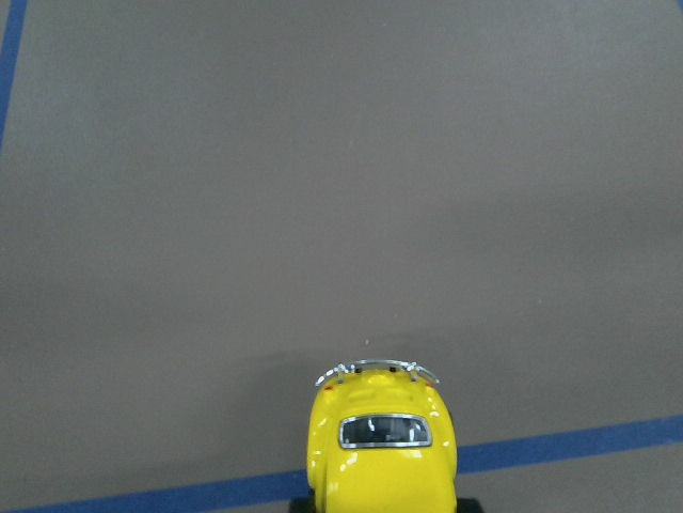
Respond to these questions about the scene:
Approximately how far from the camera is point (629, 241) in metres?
0.233

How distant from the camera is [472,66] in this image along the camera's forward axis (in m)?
0.279

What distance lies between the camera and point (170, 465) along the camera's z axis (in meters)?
0.196

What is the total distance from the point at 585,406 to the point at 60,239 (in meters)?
0.249

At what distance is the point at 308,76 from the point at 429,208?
4.16 inches

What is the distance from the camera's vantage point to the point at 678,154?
0.253 meters

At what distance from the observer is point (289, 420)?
0.203 meters

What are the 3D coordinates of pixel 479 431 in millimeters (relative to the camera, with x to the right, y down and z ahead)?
(56, 72, 200)

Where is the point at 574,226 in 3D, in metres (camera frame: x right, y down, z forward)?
(0.112, -0.014, 0.237)

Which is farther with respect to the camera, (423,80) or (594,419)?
(423,80)

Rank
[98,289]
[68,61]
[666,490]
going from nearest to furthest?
[666,490] < [98,289] < [68,61]

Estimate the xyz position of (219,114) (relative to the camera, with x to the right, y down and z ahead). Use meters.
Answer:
(-0.066, -0.076, 0.267)

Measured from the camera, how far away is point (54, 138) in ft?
0.861

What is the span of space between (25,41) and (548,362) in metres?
0.337

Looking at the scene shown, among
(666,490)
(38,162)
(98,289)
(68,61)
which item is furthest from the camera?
(68,61)

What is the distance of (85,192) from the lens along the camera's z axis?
0.248 metres

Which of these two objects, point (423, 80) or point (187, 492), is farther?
point (423, 80)

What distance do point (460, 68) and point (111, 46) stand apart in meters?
0.203

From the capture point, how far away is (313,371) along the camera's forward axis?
21.1 cm

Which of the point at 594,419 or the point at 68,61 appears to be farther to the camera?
the point at 68,61

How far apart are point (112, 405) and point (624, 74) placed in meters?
0.311

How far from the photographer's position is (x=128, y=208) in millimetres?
244

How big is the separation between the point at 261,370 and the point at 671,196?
21.5 centimetres
